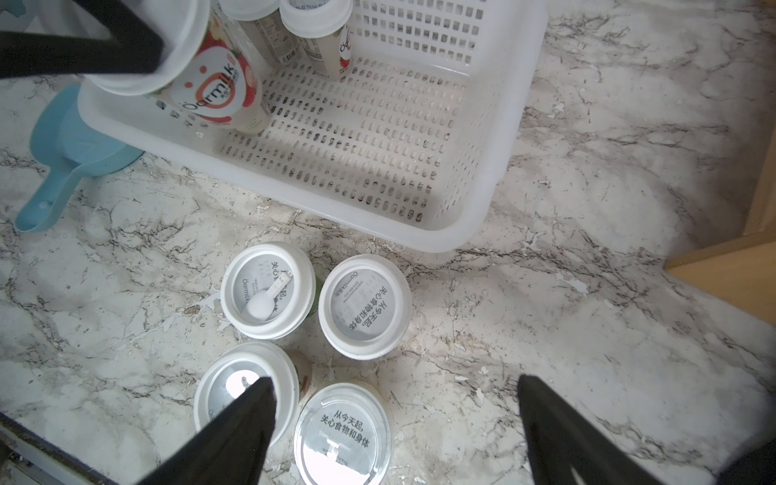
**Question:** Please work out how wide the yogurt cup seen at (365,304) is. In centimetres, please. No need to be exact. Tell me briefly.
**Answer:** Close to 7 cm.

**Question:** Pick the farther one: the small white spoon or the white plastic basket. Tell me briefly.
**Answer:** The white plastic basket is the farther one.

